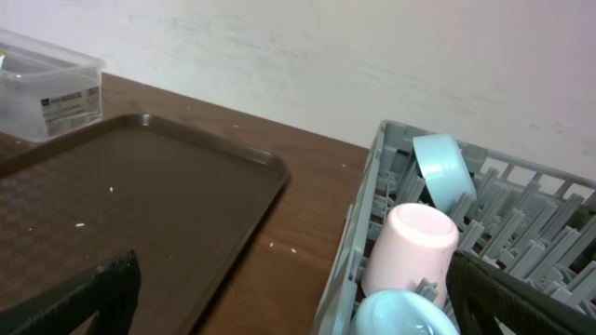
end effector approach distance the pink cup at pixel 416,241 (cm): 11.6
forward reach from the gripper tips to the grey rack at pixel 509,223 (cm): 19.9
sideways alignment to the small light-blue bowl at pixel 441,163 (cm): right by 17.9
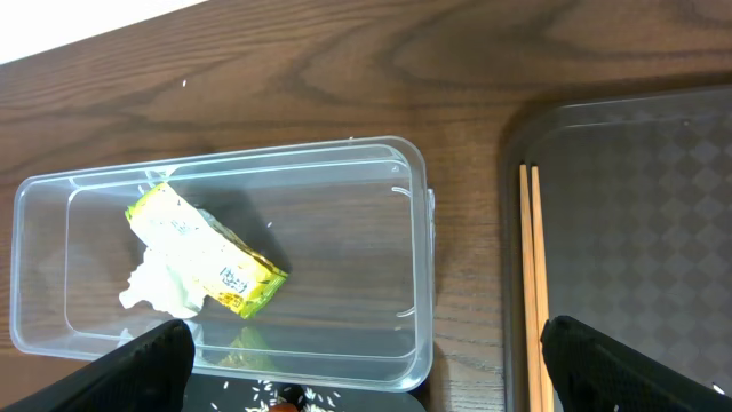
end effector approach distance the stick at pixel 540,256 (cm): 14.3
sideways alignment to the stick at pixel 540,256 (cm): right by 11.9
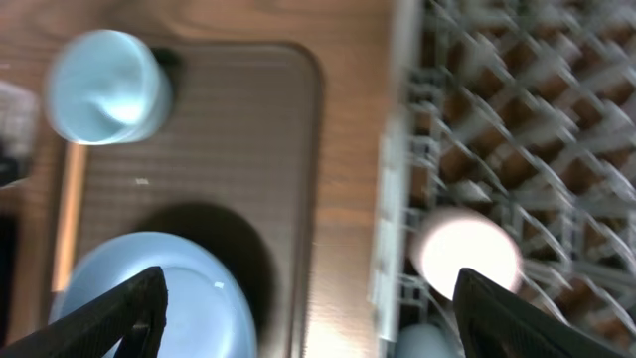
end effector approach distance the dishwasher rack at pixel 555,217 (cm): 17.1
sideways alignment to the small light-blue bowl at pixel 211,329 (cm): left by 10.8
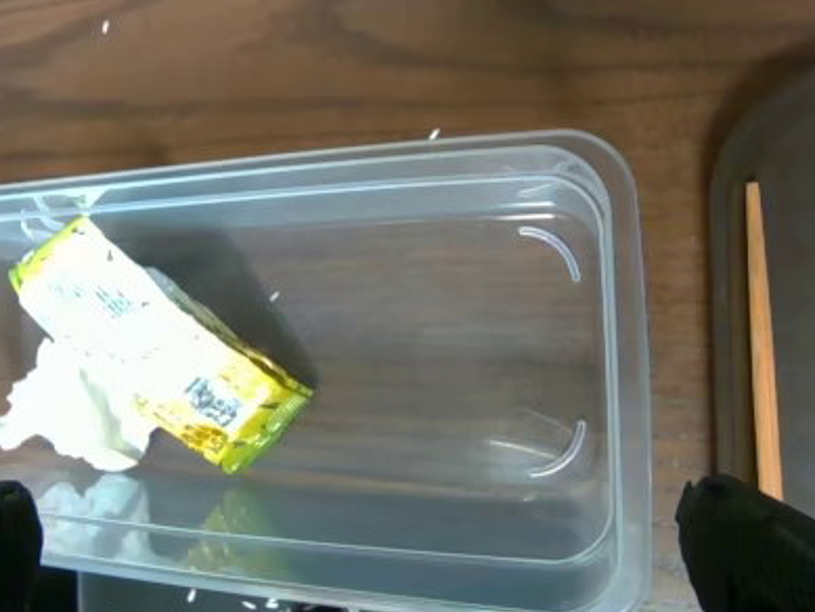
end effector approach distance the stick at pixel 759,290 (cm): 14.8
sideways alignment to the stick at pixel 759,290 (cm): right by 14.6
